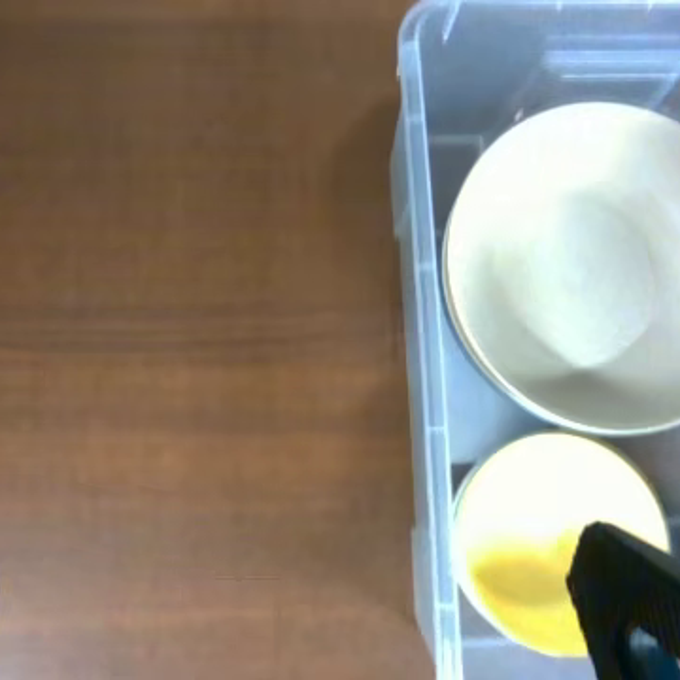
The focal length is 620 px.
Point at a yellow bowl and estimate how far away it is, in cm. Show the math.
Position in the image: (556, 482)
Edges: (485, 616), (617, 451)
Size in pixels = sqrt((617 - 485)^2 + (616 - 451)^2) = 211 px
Real size ≈ 12.4 cm
Distance = focal length * real size / size in pixels = 620 * 12.4 / 211 = 36.4 cm
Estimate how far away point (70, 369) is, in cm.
43.2
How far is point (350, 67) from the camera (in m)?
0.48
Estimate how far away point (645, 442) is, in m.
0.43
